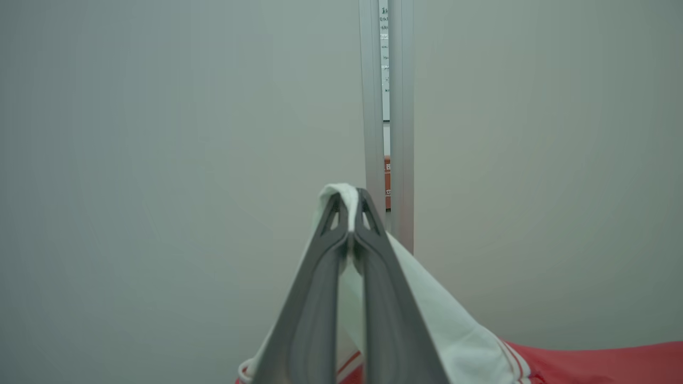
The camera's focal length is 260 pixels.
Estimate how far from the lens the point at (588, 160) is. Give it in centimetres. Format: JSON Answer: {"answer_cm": 44.6}
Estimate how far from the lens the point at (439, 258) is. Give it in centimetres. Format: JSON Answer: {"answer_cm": 44.9}
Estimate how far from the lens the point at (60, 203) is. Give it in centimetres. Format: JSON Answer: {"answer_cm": 37.8}
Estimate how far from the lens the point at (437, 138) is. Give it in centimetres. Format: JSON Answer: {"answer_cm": 41.6}
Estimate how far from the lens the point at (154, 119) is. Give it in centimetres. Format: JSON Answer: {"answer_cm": 37.1}
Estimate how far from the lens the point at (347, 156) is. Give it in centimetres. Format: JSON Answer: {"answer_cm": 40.8}
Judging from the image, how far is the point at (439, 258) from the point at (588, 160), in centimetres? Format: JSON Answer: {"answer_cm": 31.9}
